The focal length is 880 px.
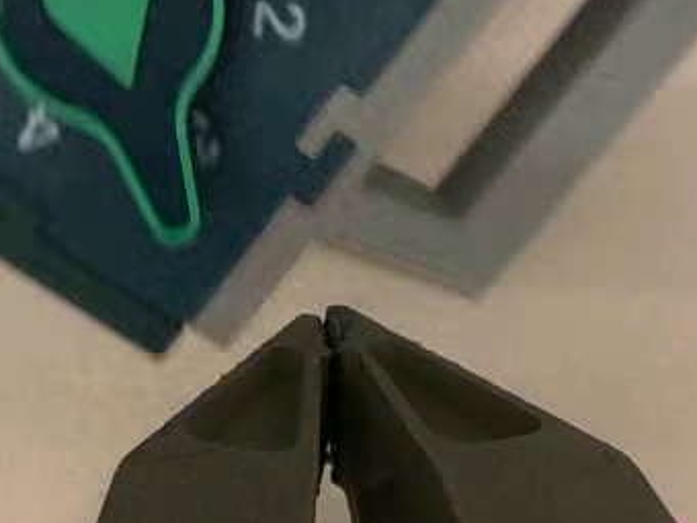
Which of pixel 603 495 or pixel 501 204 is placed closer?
pixel 603 495

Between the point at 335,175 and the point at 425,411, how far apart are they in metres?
0.085

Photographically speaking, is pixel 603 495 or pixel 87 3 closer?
pixel 603 495

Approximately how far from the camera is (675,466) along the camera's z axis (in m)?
0.315

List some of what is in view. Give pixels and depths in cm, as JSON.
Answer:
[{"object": "knob", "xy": [97, 5], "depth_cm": 14.1}, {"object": "grey handle", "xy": [622, 5], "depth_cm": 17.6}]

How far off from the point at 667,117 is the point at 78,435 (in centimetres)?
21.4

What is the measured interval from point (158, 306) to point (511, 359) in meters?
0.147

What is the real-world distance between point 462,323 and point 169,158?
0.512 feet

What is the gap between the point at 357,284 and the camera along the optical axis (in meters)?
0.280

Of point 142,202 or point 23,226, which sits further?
point 23,226

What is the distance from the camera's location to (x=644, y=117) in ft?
0.885

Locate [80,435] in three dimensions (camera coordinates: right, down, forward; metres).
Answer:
(-0.090, 0.058, 0.291)

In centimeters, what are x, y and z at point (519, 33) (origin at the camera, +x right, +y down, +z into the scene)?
(5.0, -6.7, 25.6)

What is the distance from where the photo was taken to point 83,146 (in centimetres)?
16.9

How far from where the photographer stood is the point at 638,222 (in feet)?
0.925

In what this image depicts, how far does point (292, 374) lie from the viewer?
109 millimetres

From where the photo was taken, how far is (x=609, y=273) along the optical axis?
28.7 centimetres

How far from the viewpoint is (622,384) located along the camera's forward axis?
0.302 m
